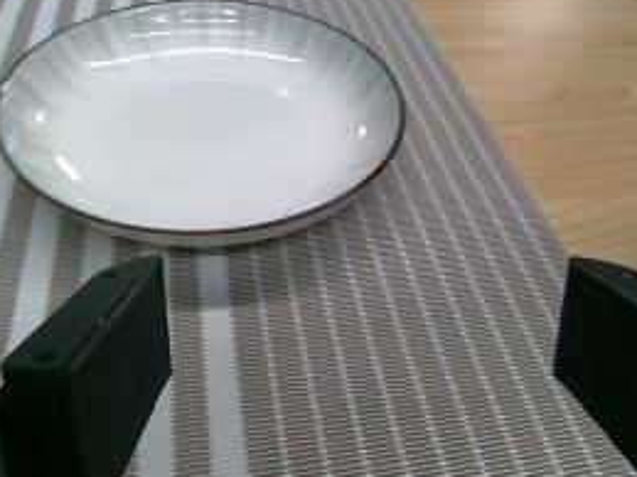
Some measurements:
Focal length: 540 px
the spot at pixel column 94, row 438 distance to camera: 6.4 centimetres
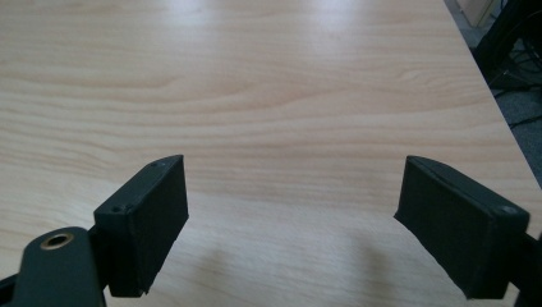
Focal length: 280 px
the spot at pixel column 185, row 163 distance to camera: 14.4 centimetres
